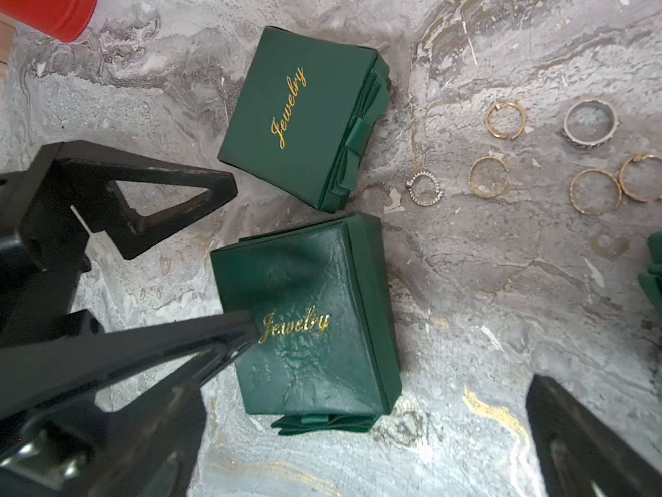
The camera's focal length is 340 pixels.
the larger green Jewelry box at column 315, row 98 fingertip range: 5.8 in
